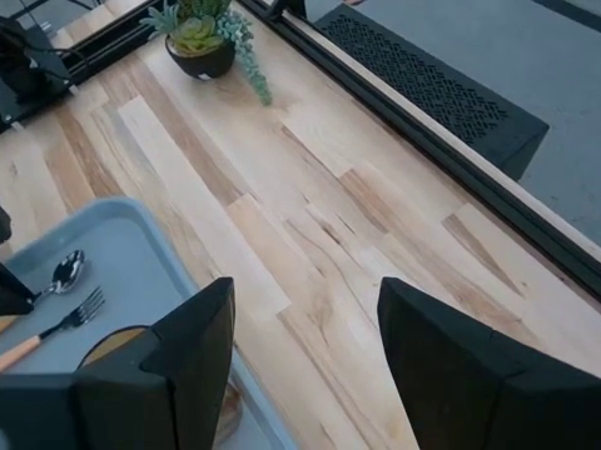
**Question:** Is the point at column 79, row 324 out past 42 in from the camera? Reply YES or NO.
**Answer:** NO.

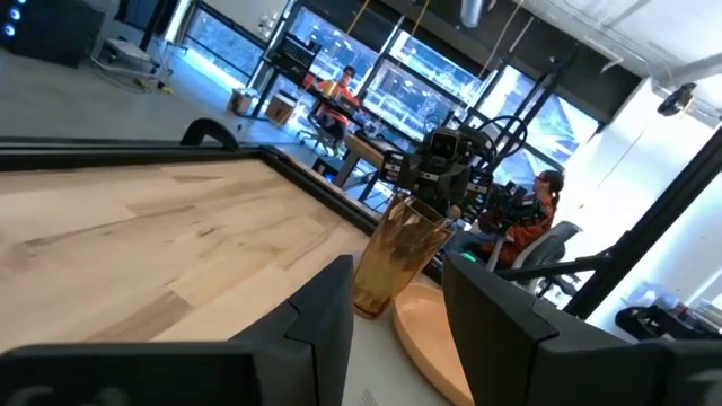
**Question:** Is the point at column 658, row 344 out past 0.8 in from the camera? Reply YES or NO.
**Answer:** YES.

